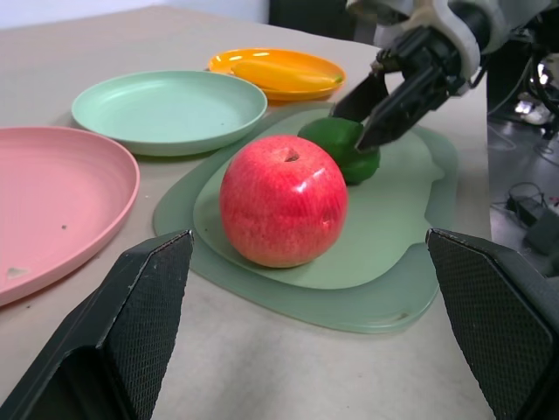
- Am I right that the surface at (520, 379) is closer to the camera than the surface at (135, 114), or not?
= Yep.
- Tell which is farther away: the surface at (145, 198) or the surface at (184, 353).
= surface at (145, 198)
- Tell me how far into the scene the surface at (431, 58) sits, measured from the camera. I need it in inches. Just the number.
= 9.3
